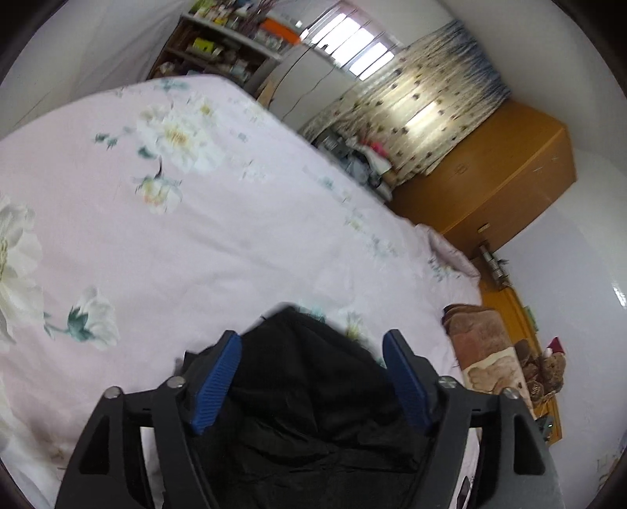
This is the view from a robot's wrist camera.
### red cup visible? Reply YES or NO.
NO

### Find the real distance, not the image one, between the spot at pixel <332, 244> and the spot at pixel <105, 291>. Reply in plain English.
My estimate is 50.6 centimetres.

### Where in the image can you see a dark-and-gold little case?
I can't see the dark-and-gold little case here.

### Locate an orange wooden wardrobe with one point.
<490, 176>

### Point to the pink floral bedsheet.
<220, 235>

